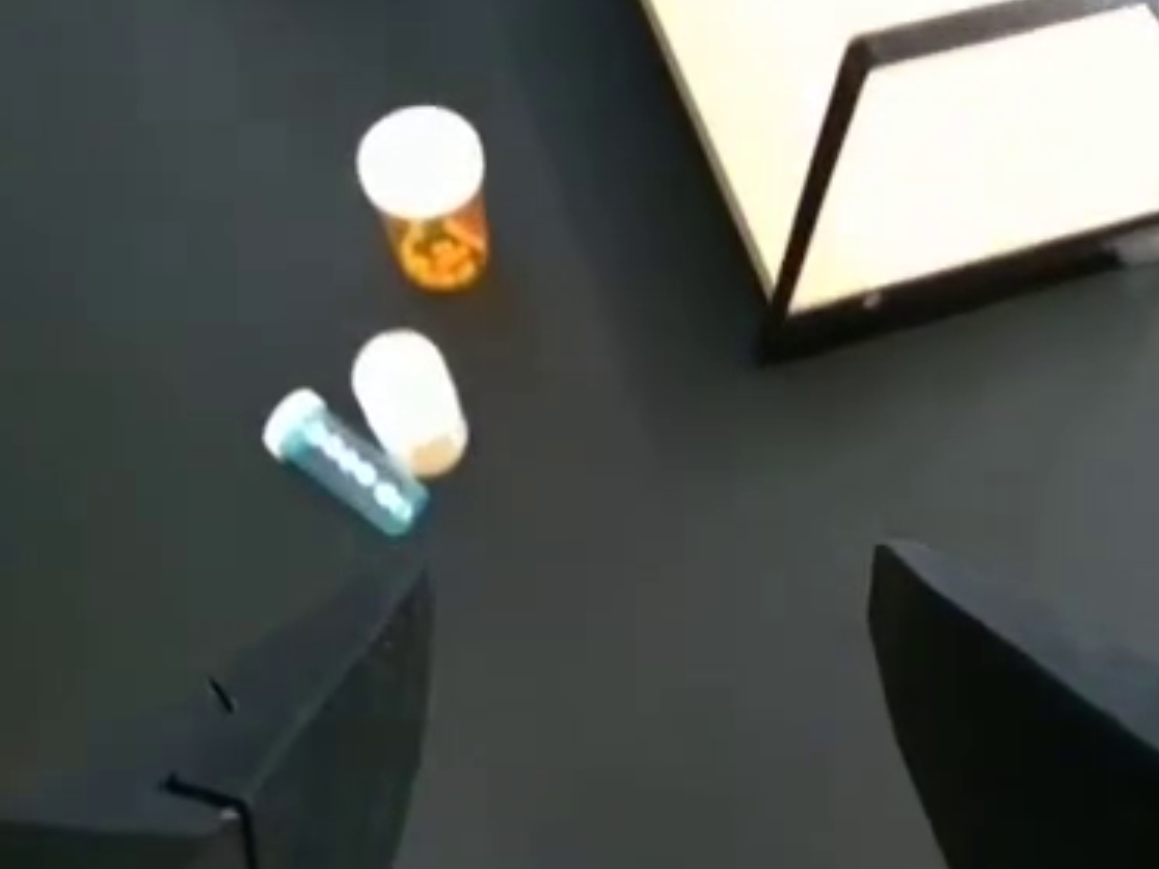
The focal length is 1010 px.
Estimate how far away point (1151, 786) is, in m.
0.063
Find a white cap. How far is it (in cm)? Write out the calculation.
Pixel: (422, 141)
Endpoints: (356, 161), (481, 161)
Apparent size = 481 − 356 = 125 px
Real size ≈ 4.6 cm
Depth = focal length × real size / apparent size = 1010 × 4.6 / 125 = 37.2 cm
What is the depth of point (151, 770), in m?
0.062
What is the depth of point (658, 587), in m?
0.373
